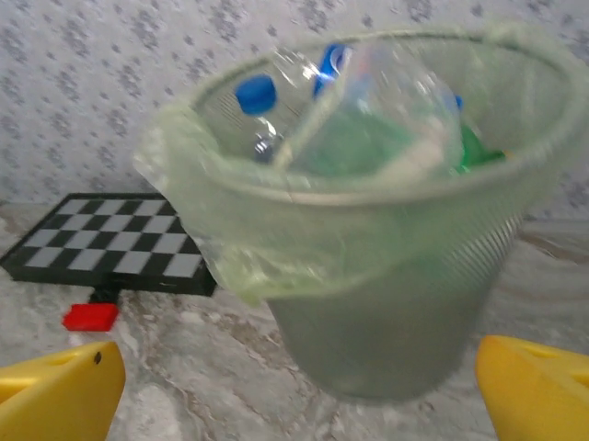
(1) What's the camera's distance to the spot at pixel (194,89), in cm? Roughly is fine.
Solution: 29
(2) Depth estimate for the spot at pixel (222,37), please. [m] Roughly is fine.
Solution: 0.46
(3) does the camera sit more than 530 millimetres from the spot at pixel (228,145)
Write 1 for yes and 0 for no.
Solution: 0
